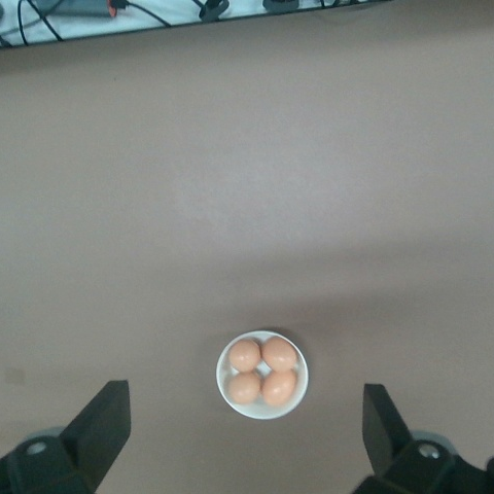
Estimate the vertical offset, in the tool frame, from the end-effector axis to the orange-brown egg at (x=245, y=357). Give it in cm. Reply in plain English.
In the gripper's frame, the vertical correction needed to align with the orange-brown egg at (x=245, y=357) is 12.0 cm down.
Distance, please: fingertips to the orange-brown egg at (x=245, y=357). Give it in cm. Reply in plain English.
From the end effector fingertips to the orange-brown egg at (x=245, y=357) it is 35.7 cm.
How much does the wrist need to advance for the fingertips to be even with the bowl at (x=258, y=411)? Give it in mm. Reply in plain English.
Moving straight along its axis, the tool tip reaches the level of the bowl at (x=258, y=411) after 346 mm.
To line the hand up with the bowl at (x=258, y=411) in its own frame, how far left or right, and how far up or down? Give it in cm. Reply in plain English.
To center the bowl at (x=258, y=411) on the tool axis, the gripper moves 0.9 cm left and 19.9 cm down.
